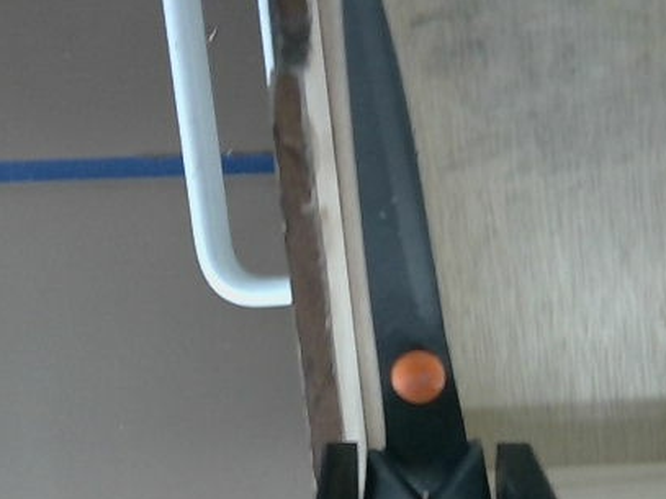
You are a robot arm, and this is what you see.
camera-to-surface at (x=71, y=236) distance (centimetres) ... 38.2
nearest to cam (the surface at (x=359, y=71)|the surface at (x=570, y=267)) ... surface at (x=359, y=71)
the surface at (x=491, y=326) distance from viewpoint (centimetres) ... 23.9
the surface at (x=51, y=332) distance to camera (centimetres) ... 38.7
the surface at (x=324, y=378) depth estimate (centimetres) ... 21.1
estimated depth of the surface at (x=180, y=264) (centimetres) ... 38.2
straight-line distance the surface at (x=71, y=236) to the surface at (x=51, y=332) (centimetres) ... 5.0
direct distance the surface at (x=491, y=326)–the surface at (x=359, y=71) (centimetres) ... 11.4
